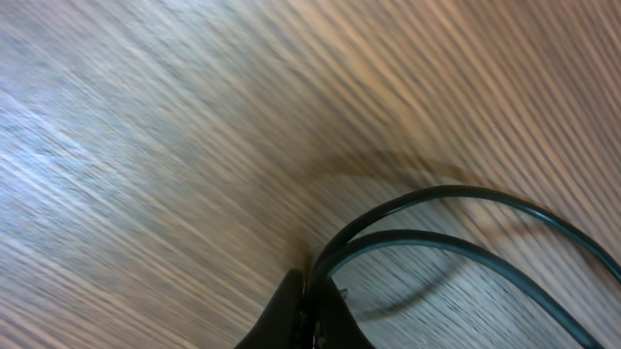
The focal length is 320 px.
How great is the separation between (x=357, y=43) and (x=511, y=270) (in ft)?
0.296

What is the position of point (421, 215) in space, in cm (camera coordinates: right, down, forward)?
(3.5, 1.3, 10.0)

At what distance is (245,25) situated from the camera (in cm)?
8.2

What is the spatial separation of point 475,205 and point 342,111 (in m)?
0.054

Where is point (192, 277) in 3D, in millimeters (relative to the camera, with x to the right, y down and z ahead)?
(-38, 33, 101)

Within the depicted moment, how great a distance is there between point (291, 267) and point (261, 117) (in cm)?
4.9

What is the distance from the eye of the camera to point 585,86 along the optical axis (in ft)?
0.308

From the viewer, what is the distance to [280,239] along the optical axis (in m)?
0.100

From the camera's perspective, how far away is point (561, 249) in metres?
0.109

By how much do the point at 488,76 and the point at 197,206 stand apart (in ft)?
0.308

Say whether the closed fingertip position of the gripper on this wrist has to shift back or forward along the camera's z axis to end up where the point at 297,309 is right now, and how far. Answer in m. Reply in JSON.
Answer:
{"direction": "back", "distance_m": 0.022}

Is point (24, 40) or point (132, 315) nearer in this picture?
point (24, 40)

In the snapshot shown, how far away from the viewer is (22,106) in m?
0.083

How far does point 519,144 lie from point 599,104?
0.027 m

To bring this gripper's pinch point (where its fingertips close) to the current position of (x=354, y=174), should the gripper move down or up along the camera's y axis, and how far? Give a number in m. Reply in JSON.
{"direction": "up", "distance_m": 0.034}

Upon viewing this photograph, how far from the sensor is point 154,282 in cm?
10.1

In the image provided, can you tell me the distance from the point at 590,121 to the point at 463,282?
6.5 centimetres

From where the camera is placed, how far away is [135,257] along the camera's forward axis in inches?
3.86

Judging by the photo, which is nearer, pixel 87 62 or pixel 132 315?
pixel 87 62

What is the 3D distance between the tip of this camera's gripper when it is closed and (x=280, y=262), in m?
0.012

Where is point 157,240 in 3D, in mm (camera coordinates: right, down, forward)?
(-47, 20, 97)

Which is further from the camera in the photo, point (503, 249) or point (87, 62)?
point (503, 249)

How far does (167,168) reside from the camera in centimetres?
9.1

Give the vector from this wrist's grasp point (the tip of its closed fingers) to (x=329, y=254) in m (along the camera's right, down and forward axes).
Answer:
(0.007, -0.009, 0.005)

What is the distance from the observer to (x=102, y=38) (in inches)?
3.16
